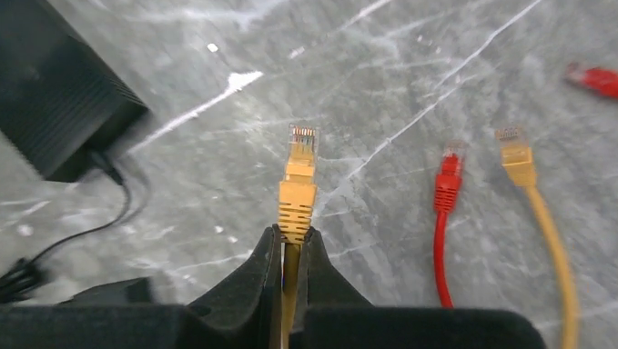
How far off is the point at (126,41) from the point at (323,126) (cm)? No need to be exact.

13 cm

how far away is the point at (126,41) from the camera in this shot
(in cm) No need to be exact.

25 cm

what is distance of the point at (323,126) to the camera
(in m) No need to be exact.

0.24 m

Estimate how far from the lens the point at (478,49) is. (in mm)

240 mm

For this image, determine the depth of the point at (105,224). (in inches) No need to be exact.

10 in

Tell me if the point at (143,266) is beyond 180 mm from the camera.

yes

